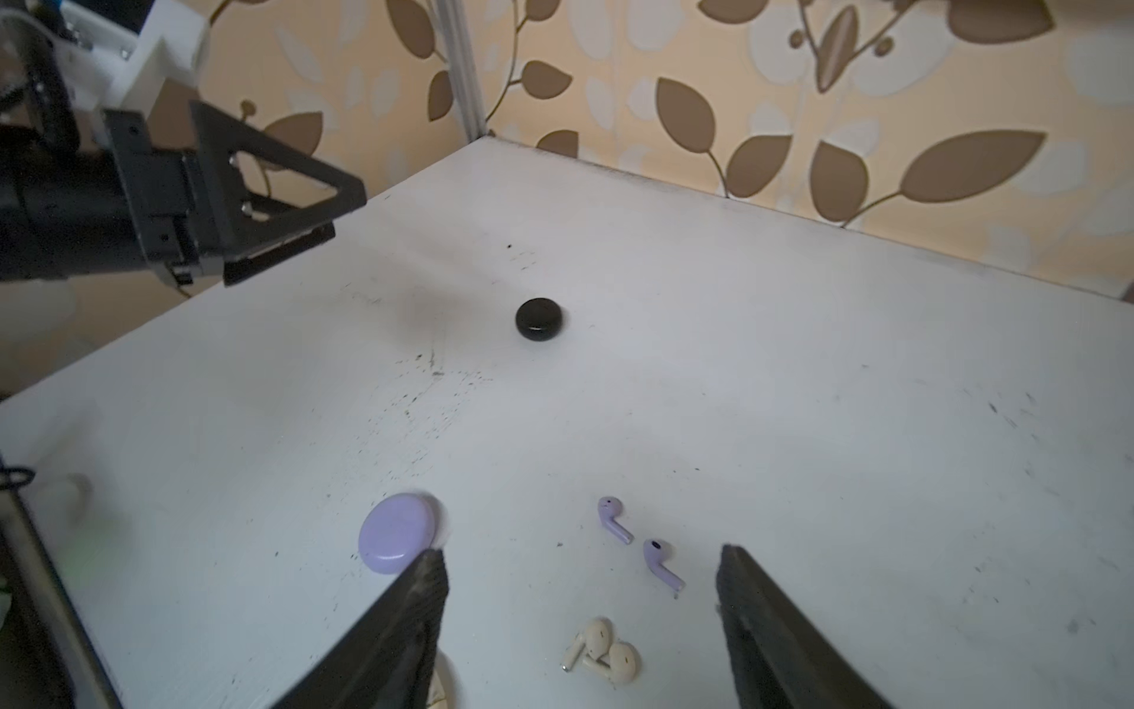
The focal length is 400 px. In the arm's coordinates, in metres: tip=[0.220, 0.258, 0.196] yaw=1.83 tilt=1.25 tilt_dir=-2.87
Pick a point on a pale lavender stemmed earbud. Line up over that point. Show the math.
Pale lavender stemmed earbud: at (608, 506)
Where the gripper would land: (589, 686)
Offset right in the picture ≈ 0.017 m
Offset up in the picture ≈ 0.094 m
Picture right, in the arm's axes = (cos(yaw), sin(yaw)) = (cos(1.83), sin(1.83)) = (-0.256, 0.967)
Picture up, in the arm's axes = (-sin(yaw), cos(yaw)) = (-0.967, -0.256)
Move = offset right × picture right + offset up × picture up = 0.017 × (-0.256, 0.967) + 0.094 × (-0.967, -0.256) = (-0.095, -0.008) m
New position = tip + move = (0.220, 0.258) + (-0.095, -0.008) = (0.125, 0.250) m
Distance to move = √((-0.095)² + (-0.008)²) = 0.095 m
Already lined up (within 0.02 m)? 0.095 ≥ 0.02, so no
